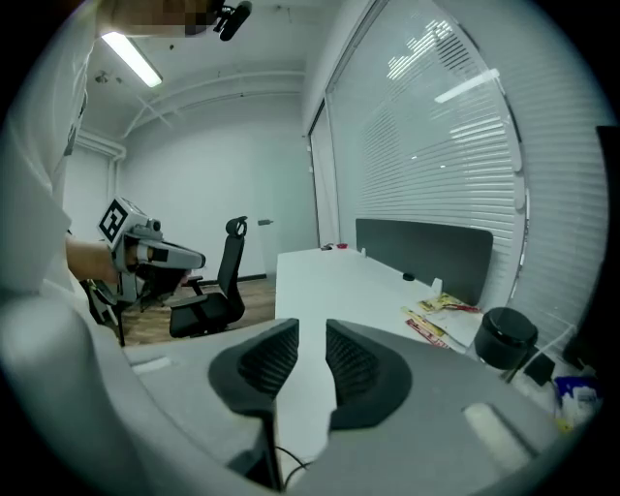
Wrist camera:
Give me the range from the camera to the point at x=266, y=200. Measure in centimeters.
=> 220.4
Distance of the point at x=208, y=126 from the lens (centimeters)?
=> 185.1
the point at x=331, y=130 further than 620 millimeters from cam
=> yep
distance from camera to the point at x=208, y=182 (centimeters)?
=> 207.8
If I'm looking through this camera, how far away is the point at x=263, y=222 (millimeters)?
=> 2173
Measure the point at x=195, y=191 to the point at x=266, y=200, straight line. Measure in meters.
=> 1.349
